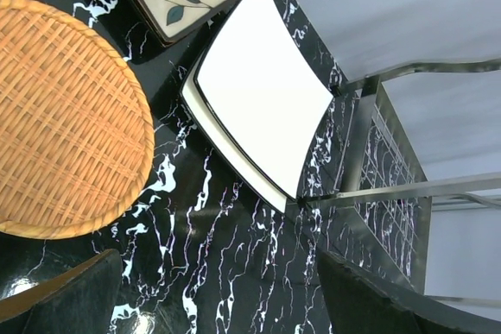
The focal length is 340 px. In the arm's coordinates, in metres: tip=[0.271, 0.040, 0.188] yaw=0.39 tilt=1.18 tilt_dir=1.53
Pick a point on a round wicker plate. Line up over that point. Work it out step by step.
Round wicker plate: pixel (50, 129)
Where the gripper would land: (68, 253)
Error right in the picture ≈ -0.024 m
Error up in the picture ≈ 0.096 m
Picture right, in the arm's axes = (cos(yaw), sin(yaw)) = (cos(0.39), sin(0.39)) = (0.925, 0.380)
Picture up, in the arm's axes = (-sin(yaw), cos(yaw)) = (-0.380, 0.925)
Move = error right · picture right + error up · picture up = -0.024 · (0.925, 0.380) + 0.096 · (-0.380, 0.925) = (-0.059, 0.080) m
New position = tip + move = (0.271, 0.040) + (-0.059, 0.080) = (0.212, 0.120) m
Distance to move = √((-0.059)² + 0.080²) = 0.099 m
Lined up before moving (within 0.02 m)? 0.099 ≥ 0.02, so no
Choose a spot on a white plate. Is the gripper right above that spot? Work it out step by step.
White plate: pixel (265, 97)
Where the gripper would land: (68, 253)
Error right in the picture ≈ 0.219 m
Error up in the picture ≈ 0.202 m
Picture right, in the arm's axes = (cos(yaw), sin(yaw)) = (cos(0.39), sin(0.39)) = (0.925, 0.380)
Picture up, in the arm's axes = (-sin(yaw), cos(yaw)) = (-0.380, 0.925)
Move = error right · picture right + error up · picture up = 0.219 · (0.925, 0.380) + 0.202 · (-0.380, 0.925) = (0.126, 0.270) m
New position = tip + move = (0.271, 0.040) + (0.126, 0.270) = (0.397, 0.310) m
Distance to move = √(0.126² + 0.270²) = 0.298 m
Lined up (within 0.02 m)? 0.298 ≥ 0.02, so no
